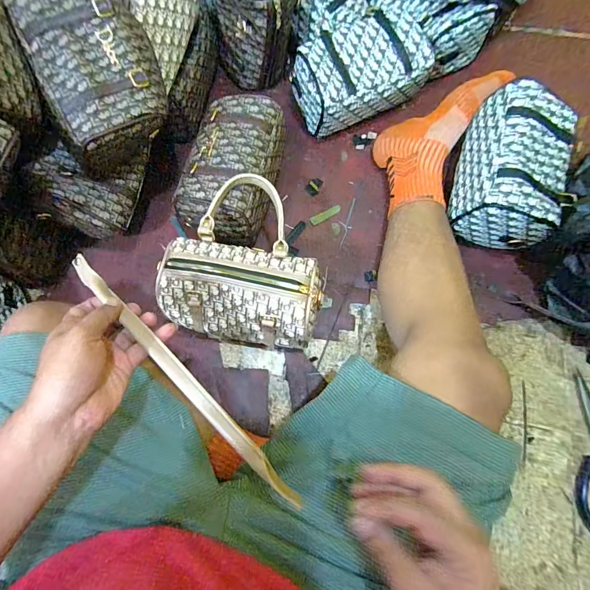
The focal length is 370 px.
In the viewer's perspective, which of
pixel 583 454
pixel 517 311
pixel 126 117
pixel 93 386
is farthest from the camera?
pixel 517 311

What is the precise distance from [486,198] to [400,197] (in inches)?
5.00

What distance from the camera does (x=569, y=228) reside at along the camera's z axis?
1.892ft

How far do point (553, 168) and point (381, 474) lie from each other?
1.793 feet

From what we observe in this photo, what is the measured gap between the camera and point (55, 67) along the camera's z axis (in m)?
0.45

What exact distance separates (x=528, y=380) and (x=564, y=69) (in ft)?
2.60

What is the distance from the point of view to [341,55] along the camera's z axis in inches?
25.34

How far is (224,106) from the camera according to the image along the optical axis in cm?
59.2

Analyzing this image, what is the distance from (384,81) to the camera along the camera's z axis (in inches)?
25.45

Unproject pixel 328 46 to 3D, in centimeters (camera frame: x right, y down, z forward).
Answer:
(5.4, -43.2, 64.0)

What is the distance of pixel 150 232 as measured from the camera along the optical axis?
686 mm

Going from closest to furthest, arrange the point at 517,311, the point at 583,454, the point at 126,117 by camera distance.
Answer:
the point at 126,117 < the point at 583,454 < the point at 517,311

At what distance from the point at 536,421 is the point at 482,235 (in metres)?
0.29

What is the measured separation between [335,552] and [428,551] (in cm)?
12.9

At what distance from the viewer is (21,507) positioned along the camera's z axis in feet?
0.86

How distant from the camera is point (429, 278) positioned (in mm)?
517

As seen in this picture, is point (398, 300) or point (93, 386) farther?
point (398, 300)

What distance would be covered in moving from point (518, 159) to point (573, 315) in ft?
0.83

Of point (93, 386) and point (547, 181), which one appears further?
point (547, 181)

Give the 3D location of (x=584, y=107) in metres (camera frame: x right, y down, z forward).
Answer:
(0.659, -0.435, 0.916)

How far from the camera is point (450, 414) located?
390 millimetres

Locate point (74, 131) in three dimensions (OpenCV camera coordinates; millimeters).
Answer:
(-295, -217, 455)

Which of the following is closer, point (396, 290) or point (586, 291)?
point (396, 290)
